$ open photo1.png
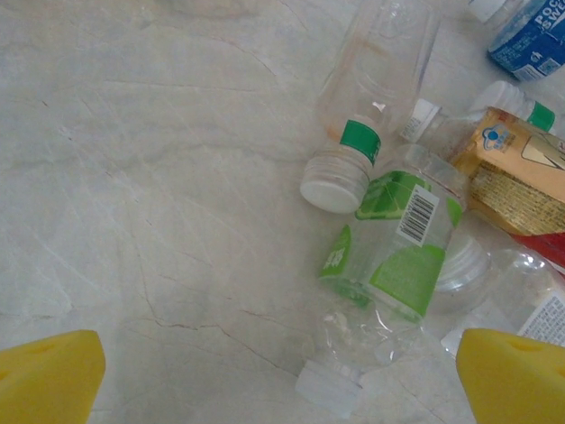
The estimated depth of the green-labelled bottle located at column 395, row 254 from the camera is 191 mm.
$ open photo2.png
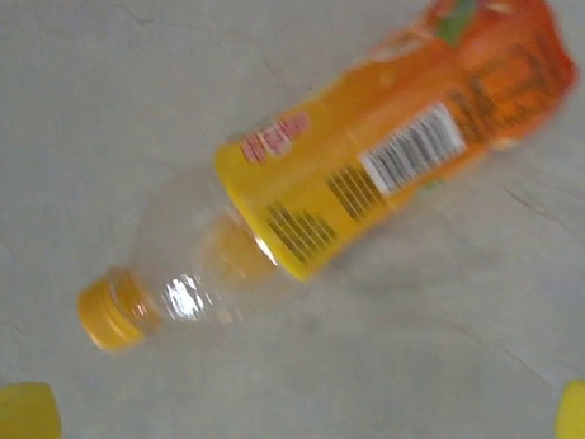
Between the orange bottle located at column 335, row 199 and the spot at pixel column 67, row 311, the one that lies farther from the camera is the spot at pixel column 67, row 311.
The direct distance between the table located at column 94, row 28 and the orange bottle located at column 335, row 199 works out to 178 mm.
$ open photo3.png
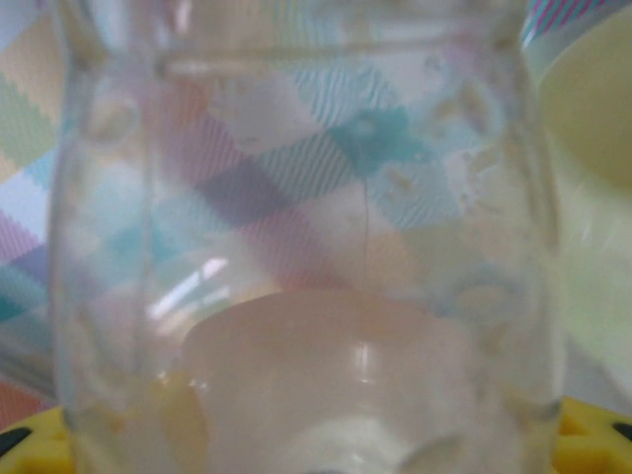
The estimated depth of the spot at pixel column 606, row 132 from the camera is 305 mm.
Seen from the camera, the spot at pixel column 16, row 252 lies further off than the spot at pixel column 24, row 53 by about 190 mm.
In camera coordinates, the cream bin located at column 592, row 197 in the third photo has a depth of 334 mm.
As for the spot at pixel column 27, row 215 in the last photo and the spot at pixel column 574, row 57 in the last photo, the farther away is the spot at pixel column 27, row 215 in the last photo.
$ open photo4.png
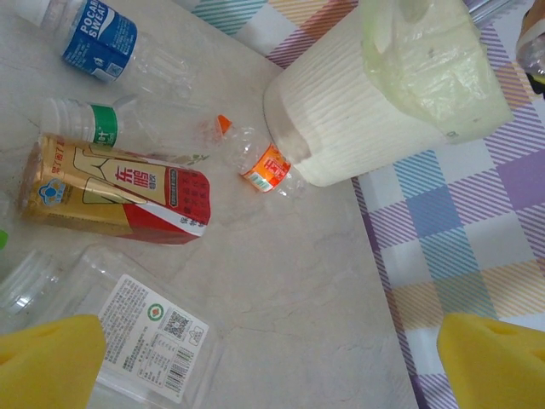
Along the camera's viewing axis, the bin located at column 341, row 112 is 459 mm out.
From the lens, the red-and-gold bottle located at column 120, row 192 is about 247 mm away.
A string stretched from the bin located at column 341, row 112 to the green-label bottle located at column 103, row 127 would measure 307 mm.
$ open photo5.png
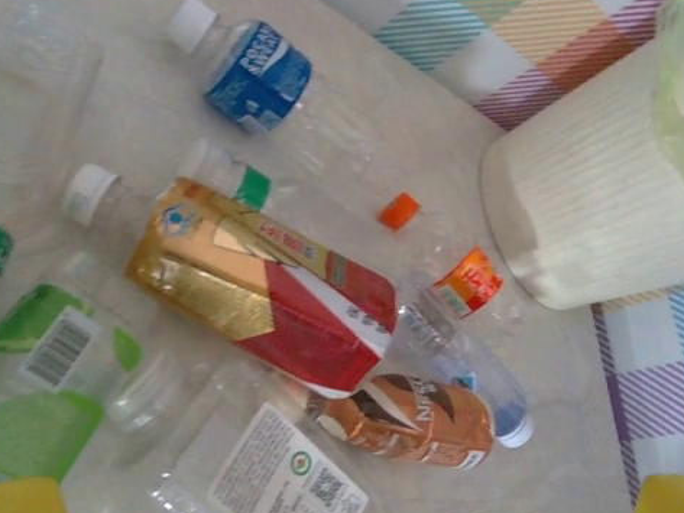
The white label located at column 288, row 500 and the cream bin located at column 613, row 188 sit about 379 mm from each other.
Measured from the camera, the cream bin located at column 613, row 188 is 486 mm away.
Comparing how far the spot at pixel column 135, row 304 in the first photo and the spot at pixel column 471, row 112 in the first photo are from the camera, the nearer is the spot at pixel column 135, row 304 in the first photo.
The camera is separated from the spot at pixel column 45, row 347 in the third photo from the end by 717 mm.
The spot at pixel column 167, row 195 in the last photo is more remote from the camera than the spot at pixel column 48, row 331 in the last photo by 57 mm.
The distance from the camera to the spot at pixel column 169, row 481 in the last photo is 243 mm.
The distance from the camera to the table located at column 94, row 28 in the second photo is 264 mm.
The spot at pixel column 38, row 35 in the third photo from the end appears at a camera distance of 340 mm.
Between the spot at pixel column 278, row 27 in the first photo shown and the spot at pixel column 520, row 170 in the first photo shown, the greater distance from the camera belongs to the spot at pixel column 278, row 27 in the first photo shown.
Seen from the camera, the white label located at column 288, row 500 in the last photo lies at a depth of 277 mm.
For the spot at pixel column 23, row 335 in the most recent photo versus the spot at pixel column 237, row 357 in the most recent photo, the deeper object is the spot at pixel column 237, row 357 in the most recent photo.
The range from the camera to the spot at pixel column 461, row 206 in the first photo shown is 214 mm.
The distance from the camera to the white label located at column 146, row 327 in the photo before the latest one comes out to 241 mm.
